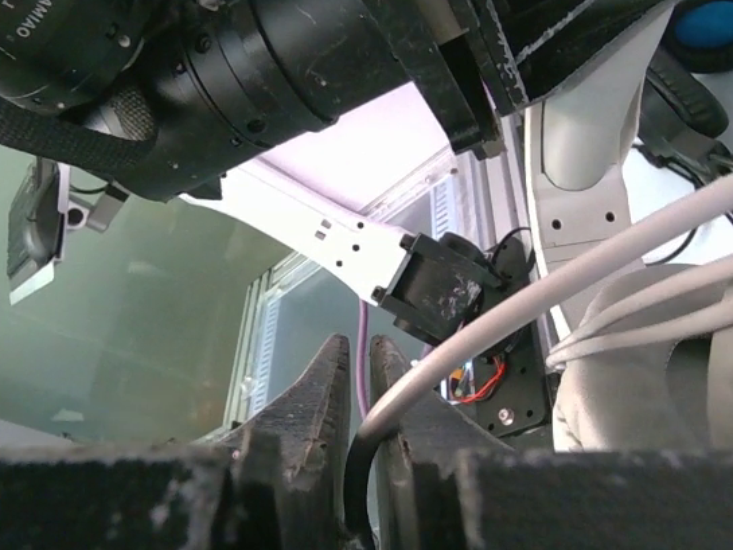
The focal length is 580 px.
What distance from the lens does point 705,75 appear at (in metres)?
0.500

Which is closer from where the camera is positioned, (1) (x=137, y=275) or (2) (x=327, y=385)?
(2) (x=327, y=385)

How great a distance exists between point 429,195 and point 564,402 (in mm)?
606

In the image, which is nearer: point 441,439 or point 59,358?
point 441,439

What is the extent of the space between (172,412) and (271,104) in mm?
1811

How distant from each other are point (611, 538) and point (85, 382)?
1.907 meters

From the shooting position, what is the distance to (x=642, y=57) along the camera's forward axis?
0.638 ft

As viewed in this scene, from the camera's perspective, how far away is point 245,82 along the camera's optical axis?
6.64 inches

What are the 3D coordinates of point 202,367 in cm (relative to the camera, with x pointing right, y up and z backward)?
(-48.7, -27.5, -171.4)

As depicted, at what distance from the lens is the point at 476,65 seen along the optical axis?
171mm

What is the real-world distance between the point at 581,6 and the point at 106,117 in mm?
148

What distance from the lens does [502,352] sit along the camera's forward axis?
53.1 centimetres

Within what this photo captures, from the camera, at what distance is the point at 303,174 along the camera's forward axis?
81.8 centimetres

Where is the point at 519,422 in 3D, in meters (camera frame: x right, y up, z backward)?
(0.129, -0.124, -0.488)

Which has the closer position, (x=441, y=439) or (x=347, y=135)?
(x=441, y=439)

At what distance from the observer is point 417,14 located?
141 millimetres

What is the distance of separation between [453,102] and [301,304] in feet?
2.439

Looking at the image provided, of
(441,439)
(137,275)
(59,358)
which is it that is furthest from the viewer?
(59,358)

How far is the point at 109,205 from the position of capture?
823mm

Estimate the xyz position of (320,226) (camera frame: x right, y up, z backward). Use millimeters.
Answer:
(-37, 39, -466)

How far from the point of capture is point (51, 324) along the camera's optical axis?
1546 mm

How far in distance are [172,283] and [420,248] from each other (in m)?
1.181

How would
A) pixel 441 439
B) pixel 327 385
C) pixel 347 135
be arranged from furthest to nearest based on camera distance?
pixel 347 135 → pixel 327 385 → pixel 441 439
